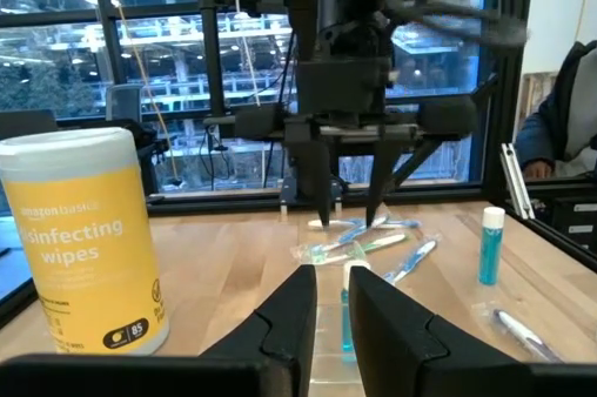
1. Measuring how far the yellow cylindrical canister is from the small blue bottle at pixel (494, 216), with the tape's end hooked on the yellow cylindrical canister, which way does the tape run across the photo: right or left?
right
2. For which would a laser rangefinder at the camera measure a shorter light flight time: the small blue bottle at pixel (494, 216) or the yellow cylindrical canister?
the yellow cylindrical canister
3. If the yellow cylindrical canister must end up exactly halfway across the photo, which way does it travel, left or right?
right
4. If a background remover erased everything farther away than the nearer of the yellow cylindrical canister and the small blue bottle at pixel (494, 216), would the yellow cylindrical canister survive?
yes
